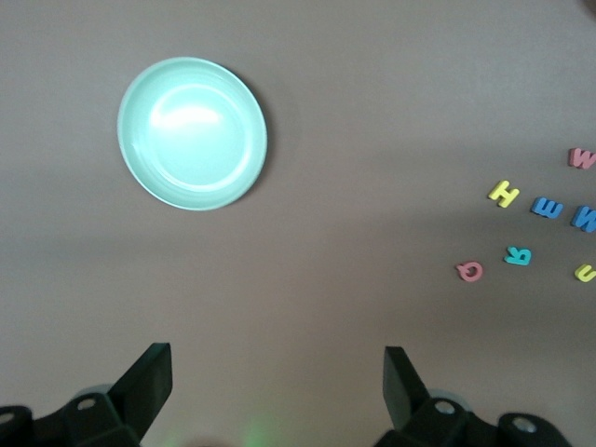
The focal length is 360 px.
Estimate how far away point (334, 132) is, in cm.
50.3
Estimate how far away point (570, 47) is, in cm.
47.1
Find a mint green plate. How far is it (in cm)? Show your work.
Location: (193, 130)
Edges: (191, 58), (191, 209)
Apparent size = 209 - 58 = 151 px
Real size: about 19.8 cm
Distance = focal length * real size / apparent size = 360 * 19.8 / 151 = 47.2 cm
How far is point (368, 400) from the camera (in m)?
0.631
